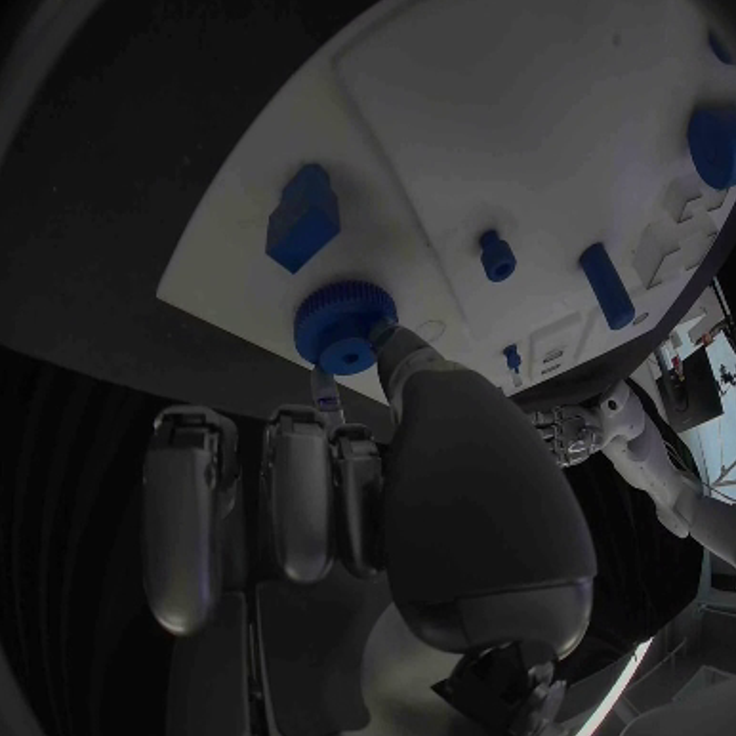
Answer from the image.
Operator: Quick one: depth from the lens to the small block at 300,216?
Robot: 7.0 centimetres
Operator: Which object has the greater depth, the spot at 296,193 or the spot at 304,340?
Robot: The spot at 304,340
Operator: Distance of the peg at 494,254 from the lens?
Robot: 9.1 centimetres
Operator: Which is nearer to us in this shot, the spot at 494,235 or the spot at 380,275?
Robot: The spot at 494,235
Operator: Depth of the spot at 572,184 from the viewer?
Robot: 7.4 centimetres
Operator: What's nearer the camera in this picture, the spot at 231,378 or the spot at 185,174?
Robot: The spot at 185,174
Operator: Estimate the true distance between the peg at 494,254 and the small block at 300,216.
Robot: 7.3 centimetres
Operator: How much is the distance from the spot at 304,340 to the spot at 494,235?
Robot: 10.1 centimetres
